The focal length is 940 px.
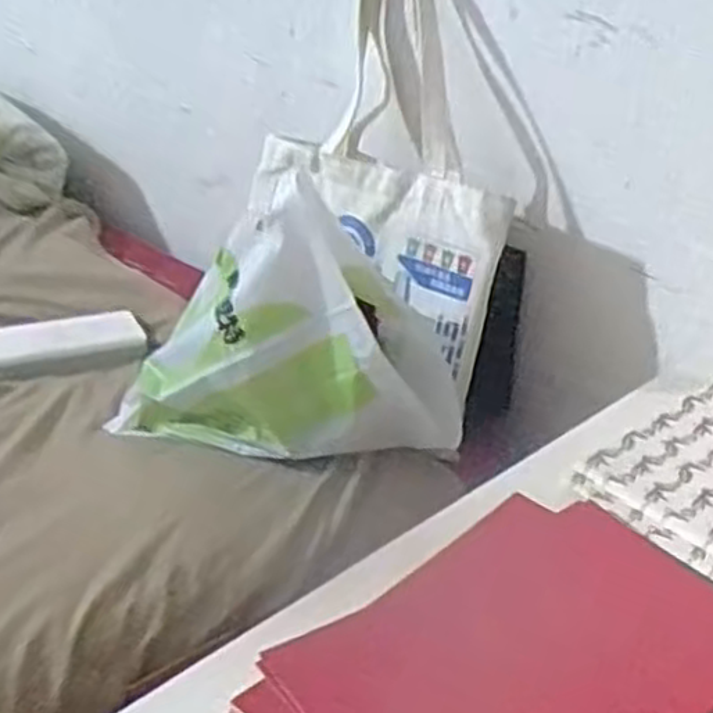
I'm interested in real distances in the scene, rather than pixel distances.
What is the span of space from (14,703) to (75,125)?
109.1cm

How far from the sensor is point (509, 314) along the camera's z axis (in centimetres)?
103.2

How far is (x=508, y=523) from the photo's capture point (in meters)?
0.622

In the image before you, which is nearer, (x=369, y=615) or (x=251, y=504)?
(x=369, y=615)

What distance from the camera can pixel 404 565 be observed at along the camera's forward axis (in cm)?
59.0

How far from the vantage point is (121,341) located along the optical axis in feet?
3.739

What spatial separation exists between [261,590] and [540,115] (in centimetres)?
54.4

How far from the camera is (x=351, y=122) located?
3.477 ft

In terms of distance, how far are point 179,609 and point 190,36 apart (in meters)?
0.865

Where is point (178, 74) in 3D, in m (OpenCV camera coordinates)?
(-0.236, -0.378, 1.389)

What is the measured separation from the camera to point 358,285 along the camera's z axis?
35.39 inches

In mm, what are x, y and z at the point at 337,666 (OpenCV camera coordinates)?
(-10, 171, 505)

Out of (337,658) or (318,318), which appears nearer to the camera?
(337,658)

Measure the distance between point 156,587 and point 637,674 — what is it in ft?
1.319

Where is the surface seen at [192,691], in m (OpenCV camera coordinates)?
(-0.088, 0.180, 0.498)

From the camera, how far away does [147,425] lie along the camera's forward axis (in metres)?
0.942

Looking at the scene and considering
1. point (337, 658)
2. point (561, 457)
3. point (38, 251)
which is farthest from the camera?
point (38, 251)

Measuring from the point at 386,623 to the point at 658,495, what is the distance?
0.226m

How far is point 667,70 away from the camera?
2.818 feet

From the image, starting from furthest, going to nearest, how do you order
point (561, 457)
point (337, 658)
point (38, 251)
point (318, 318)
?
point (38, 251), point (318, 318), point (561, 457), point (337, 658)

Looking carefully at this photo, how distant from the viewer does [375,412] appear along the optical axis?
0.871 metres

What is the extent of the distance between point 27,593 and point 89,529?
0.093m
